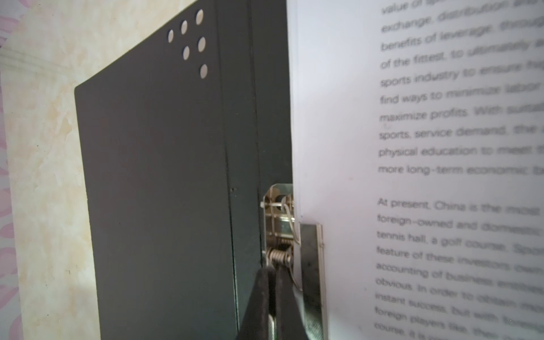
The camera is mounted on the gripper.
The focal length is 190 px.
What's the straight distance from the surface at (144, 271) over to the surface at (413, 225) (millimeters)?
~224 mm
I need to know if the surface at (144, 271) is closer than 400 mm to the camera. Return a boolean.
true
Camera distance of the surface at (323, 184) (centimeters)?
9.5 cm or so.
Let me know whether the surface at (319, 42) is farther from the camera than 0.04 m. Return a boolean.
true
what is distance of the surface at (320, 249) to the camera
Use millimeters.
Roughly 100 mm from the viewpoint.
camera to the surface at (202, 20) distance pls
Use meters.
It's roughly 0.138 m from the lens.
